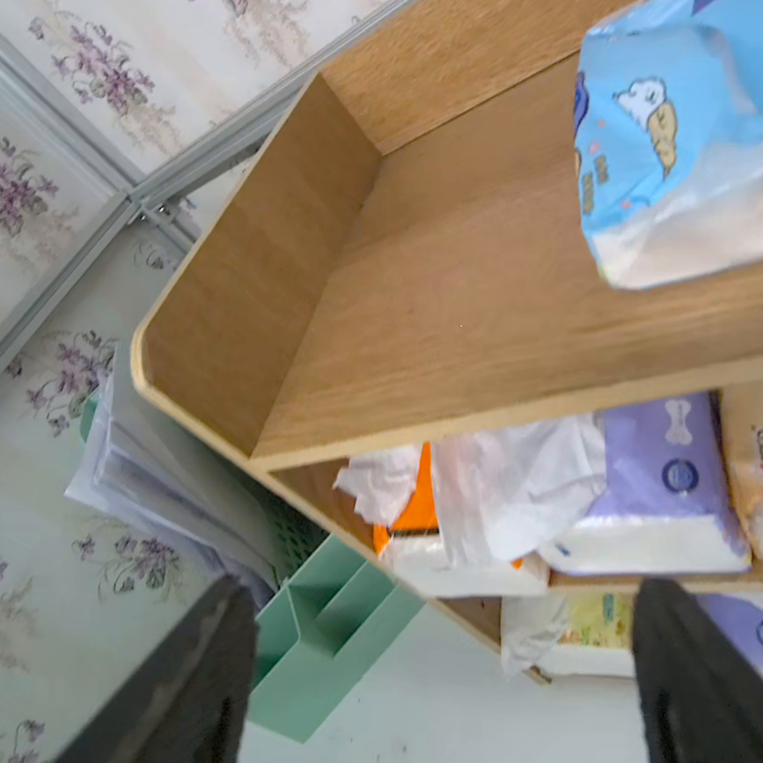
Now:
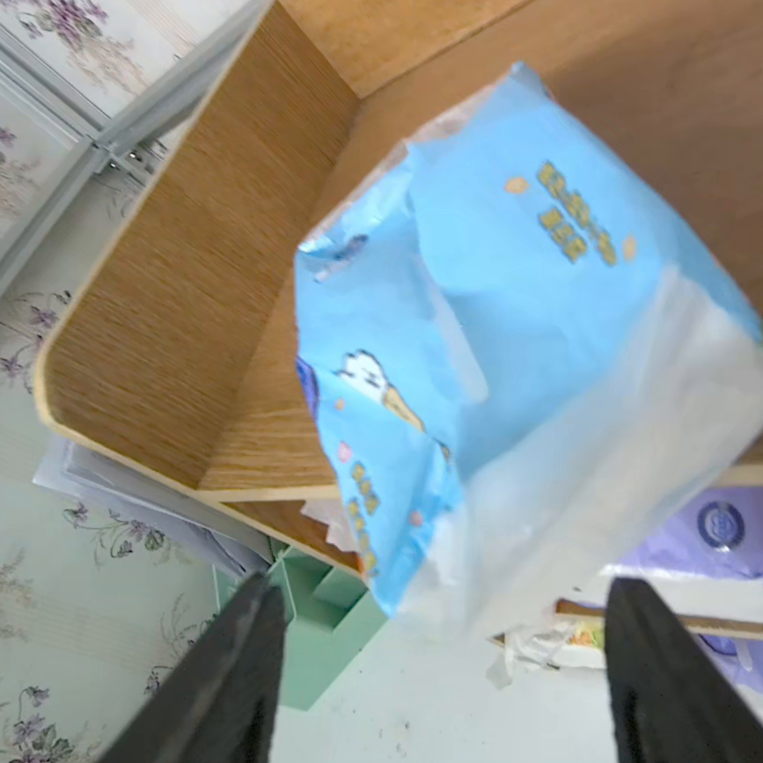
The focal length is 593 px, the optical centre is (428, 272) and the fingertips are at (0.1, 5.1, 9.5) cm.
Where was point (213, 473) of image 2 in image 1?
[263, 444]
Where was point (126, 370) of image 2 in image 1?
[200, 353]
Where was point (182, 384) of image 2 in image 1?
[241, 371]
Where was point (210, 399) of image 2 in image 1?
[261, 386]
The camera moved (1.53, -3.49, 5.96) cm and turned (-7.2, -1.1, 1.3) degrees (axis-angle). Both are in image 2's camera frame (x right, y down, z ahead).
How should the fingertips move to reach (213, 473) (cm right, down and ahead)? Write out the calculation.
Same point in image 1: (263, 444)
Lens distortion: small
Without the rotation = (263, 444) rotated by (7.2, 1.1, -1.3) degrees = (283, 368)
Shift in y = 368 - 473 = -105 px
Pixels from centre = 368 - 272 = 96 px
Depth = (focal length × move down - pixels from centre × move ahead) / shift = (593 × (-3.49) - 96 × 5.96) / (-105) = (-2069.57 - 572.16) / (-105) = -2641.73 / (-105) = 25.2 cm
Right of the camera ≈ -9.1 cm
Down from the camera ≈ 7.9 cm
From the fingertips = (right, down, depth) - fingertips = (-9.1, 7.9, 25.2) - (0.1, 5.1, 9.5) = (-9.2, 2.8, 15.7) cm
If I closed now, would that point be between the fingertips? no
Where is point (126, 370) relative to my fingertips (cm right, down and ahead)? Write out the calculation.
Same point in image 1: (200, 353)
Lens distortion: small
Without the rotation = (200, 353) rotated by (7.2, 1.1, -1.3) degrees = (216, 283)
Shift in x = 216 - 126 = 90 px
Pixels from centre = 216 - 428 = -212 px
Depth = (focal length × move right - pixels from centre × move ahead) / shift = (593 × 1.53 - (-212) × 5.96) / 90 = (907.29 - (-1263.52)) / 90 = 2170.81 / 90 = 24.1 cm
Right of the camera ≈ -12.3 cm
Down from the camera ≈ 3.7 cm
From the fingertips = (right, down, depth) - fingertips = (-12.3, 3.7, 24.1) - (0.1, 5.1, 9.5) = (-12.4, -1.4, 14.6) cm
If I closed now, would that point be between the fingertips? no
